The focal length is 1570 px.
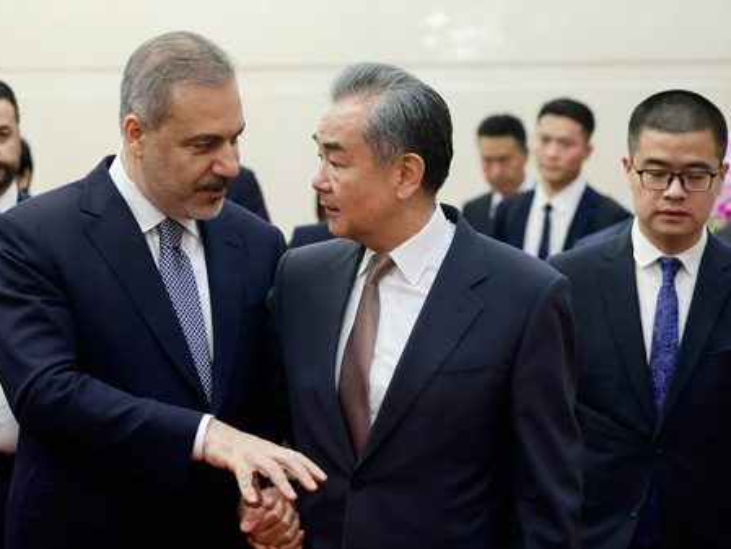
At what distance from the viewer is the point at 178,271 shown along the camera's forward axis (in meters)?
3.18

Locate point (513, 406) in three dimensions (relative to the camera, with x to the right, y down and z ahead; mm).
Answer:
(278, 248, 2947)

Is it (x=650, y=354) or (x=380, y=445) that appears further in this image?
(x=650, y=354)

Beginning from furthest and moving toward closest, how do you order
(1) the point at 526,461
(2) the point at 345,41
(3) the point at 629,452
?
1. (2) the point at 345,41
2. (3) the point at 629,452
3. (1) the point at 526,461

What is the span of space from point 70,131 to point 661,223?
413 centimetres

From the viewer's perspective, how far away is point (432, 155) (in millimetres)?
3066

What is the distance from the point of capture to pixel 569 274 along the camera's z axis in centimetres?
387

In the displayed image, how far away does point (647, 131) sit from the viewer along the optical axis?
3846mm

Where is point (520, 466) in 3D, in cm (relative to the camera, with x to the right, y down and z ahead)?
(29, 36, 298)

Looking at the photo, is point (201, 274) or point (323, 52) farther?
point (323, 52)

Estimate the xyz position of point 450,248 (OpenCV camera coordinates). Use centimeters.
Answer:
(17, -5, 308)

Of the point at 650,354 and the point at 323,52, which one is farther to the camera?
the point at 323,52

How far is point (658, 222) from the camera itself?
3.77m

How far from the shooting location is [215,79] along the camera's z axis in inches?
121

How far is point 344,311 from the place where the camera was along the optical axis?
309 cm

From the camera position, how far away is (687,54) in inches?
286

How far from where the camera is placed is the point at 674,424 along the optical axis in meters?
3.69

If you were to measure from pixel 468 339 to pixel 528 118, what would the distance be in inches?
175

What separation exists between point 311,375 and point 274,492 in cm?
24

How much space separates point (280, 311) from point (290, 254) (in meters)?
0.14

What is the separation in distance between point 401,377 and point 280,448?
288mm

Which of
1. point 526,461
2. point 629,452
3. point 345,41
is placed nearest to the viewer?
point 526,461

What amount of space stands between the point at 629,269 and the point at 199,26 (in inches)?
155
